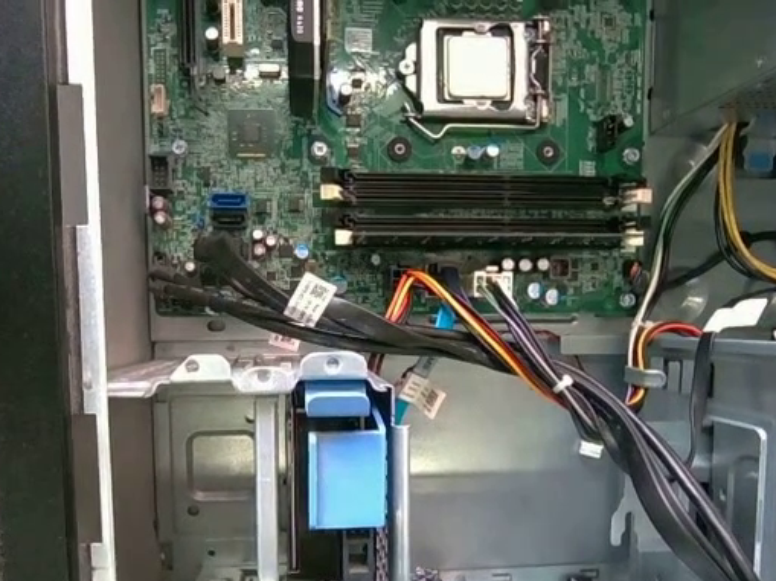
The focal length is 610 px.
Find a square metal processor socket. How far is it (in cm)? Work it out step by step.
Position in the image: (477, 60)
Endpoints: (445, 67), (509, 67)
Span in the image = 509 - 445 = 64 px
Actual span ≈ 3.2 cm
Depth = focal length × actual span / span in the image = 610 × 3.2 / 64 = 30.5 cm
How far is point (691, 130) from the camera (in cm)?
30.5
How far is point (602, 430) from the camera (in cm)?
25.2
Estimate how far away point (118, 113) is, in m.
0.245
